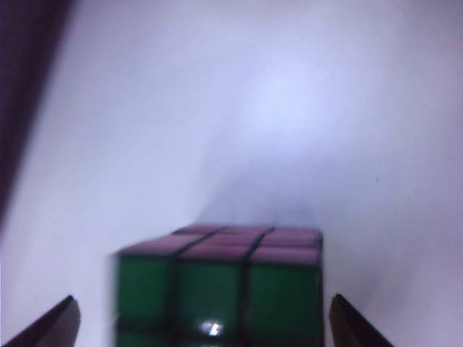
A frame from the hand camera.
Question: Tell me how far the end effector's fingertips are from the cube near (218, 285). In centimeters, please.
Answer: The fingertips are 1.8 centimeters from the cube near (218, 285).

